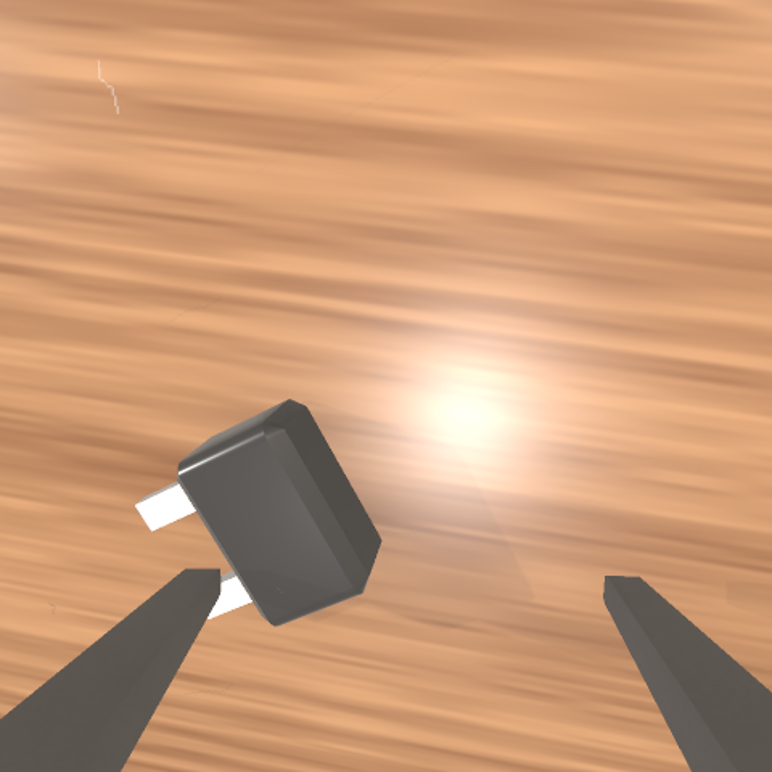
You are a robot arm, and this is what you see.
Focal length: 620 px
Check whether the plug seen at <274, 515> lies right of the TCP.
no

Measure the gap from the fingertips to pixel <507, 10>. Give it in cm. Number only.
9.9

does the gripper's pointing line pass within 4 cm of pixel <576, 134>
no

Compared with the jaws, is pixel <539, 140> on the left or the right?
right

Project the fingertip-to-pixel <576, 134> vector onto the approach axis: how long is it, in cm? Number only.
0.8

Along the direction of approach, how far does pixel <539, 140> lie ahead of the tips, in cm? Number only.
0.9

